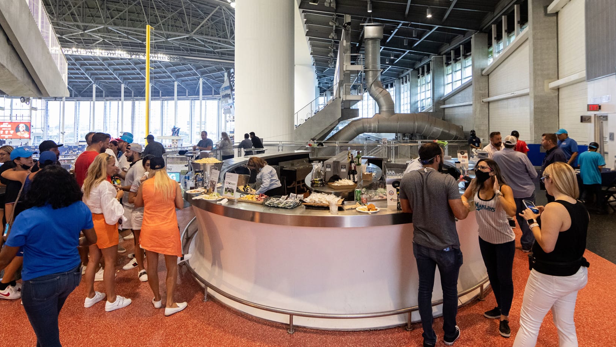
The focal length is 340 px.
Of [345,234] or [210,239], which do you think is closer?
[345,234]

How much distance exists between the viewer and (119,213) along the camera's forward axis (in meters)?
3.04

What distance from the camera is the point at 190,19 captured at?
21.7 metres

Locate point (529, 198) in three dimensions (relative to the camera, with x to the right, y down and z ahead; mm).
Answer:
(2963, 316, 4676)

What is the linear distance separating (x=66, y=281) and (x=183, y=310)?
1551 mm

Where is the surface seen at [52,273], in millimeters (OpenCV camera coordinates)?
(-1510, 582, 1958)

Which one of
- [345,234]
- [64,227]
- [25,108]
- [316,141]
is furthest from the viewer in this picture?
[25,108]

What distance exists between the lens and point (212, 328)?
3.07 metres

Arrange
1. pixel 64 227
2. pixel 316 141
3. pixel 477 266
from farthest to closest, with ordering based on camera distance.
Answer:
pixel 316 141, pixel 477 266, pixel 64 227

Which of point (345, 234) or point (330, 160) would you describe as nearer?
point (345, 234)

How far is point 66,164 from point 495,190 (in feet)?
31.2

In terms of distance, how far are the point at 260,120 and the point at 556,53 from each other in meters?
9.98

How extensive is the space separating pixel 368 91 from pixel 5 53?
15480 mm

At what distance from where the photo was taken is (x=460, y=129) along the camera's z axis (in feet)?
60.9

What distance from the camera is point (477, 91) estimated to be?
17366 millimetres

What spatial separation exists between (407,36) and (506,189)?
19687mm

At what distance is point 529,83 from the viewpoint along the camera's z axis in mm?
11823

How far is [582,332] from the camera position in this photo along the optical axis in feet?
10.0

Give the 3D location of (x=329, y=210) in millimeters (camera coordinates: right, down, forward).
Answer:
(194, 330, 3136)

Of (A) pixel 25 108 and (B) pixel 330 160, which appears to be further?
(A) pixel 25 108

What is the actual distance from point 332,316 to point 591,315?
2.45m

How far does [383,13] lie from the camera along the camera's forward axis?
1554 centimetres

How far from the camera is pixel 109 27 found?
19802 millimetres
